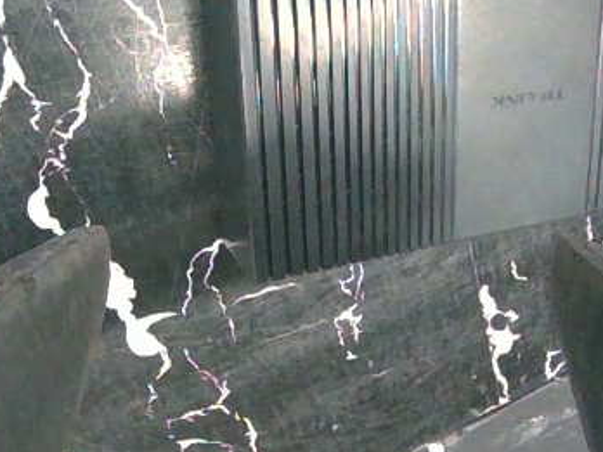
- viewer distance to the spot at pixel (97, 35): 162 millimetres
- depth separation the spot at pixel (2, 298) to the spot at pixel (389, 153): 58 millimetres
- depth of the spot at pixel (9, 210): 170 millimetres
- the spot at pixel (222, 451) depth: 213 millimetres
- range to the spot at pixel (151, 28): 165 millimetres
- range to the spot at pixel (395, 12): 154 millimetres
